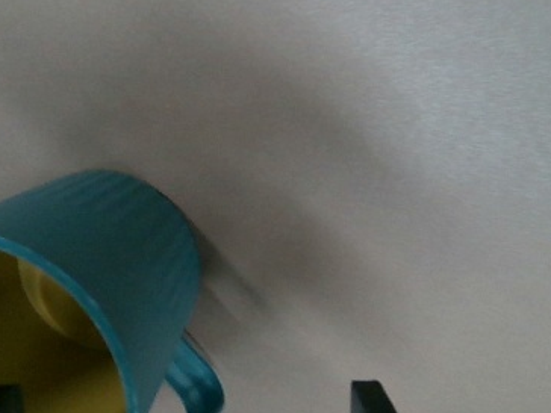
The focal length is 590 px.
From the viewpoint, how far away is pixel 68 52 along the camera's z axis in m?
0.20

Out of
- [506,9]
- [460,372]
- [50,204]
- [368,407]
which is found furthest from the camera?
[460,372]

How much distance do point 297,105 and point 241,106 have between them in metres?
0.02

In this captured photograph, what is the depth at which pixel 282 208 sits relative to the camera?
0.21m

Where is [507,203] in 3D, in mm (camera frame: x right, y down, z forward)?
(79, -1, 208)

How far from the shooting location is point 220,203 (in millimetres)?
214

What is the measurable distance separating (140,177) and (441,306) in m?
0.12

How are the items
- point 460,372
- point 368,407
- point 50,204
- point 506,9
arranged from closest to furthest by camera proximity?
point 368,407 < point 50,204 < point 506,9 < point 460,372

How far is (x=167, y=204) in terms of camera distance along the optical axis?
212 mm

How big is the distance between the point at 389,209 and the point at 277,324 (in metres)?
0.06

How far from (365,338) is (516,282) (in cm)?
5.7

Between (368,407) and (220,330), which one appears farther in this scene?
(220,330)

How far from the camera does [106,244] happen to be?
0.16 m

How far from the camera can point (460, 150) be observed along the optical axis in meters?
0.20

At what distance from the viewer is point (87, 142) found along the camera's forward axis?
21.2 cm

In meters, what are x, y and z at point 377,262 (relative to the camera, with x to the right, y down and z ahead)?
(0.036, 0.020, 0.215)

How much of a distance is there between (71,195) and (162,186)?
42 mm

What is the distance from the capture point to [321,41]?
7.81 inches

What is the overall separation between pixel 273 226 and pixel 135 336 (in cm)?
8.0

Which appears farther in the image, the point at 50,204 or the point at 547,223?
the point at 547,223

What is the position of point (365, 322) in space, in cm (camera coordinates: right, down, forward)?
(3.3, 4.3, 22.1)

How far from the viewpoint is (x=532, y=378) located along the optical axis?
0.22 m

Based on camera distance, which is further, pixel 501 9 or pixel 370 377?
pixel 370 377
